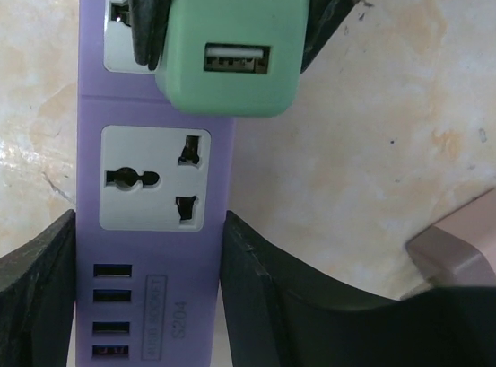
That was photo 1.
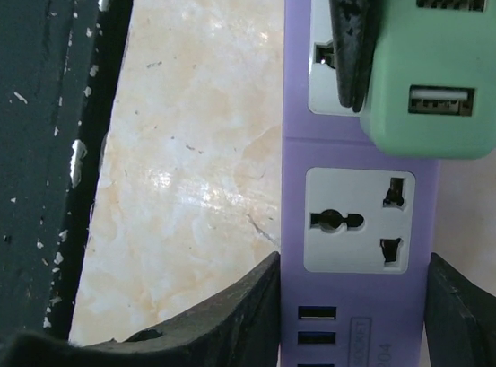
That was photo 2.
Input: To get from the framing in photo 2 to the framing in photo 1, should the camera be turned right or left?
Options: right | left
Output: right
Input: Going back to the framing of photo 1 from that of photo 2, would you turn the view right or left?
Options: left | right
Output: right
